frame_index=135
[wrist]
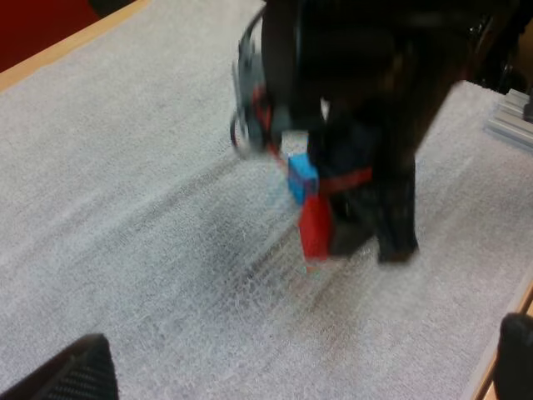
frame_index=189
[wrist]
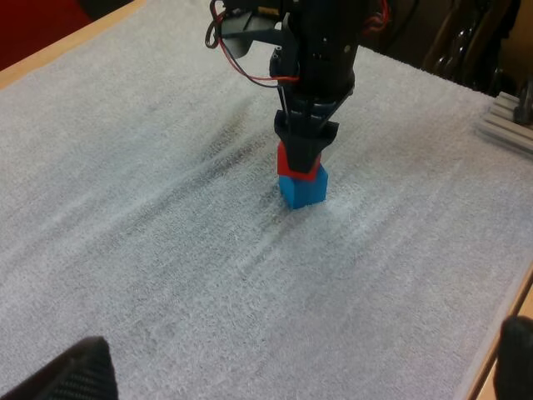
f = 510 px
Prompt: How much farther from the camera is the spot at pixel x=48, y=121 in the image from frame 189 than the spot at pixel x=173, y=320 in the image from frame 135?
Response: 22.5 centimeters

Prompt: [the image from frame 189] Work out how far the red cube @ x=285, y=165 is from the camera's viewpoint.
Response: ~48.0 centimeters

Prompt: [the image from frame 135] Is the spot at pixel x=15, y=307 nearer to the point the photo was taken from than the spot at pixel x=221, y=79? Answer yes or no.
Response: Yes

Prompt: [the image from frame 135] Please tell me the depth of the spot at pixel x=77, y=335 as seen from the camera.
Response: ~37.1 centimeters

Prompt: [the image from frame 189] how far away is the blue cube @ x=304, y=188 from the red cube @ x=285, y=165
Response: ~4.1 centimeters

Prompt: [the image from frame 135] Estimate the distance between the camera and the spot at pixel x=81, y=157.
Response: ~45.7 centimeters

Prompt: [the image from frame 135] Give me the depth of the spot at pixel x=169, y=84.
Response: ~51.7 centimeters

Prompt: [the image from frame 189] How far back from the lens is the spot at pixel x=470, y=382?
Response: ~40.9 centimeters

